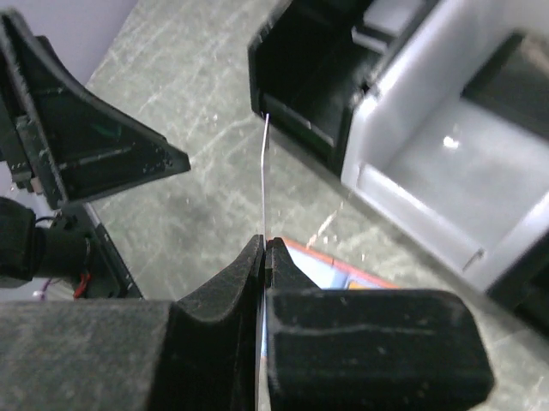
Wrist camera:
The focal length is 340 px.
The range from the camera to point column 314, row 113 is 32.0 cm.
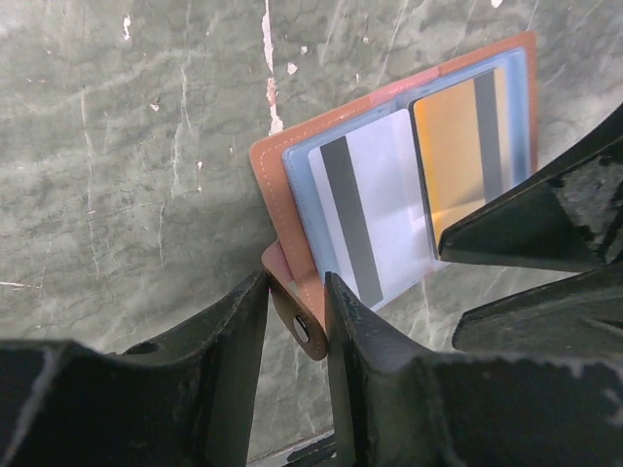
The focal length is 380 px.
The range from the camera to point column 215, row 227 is 15.7 cm.
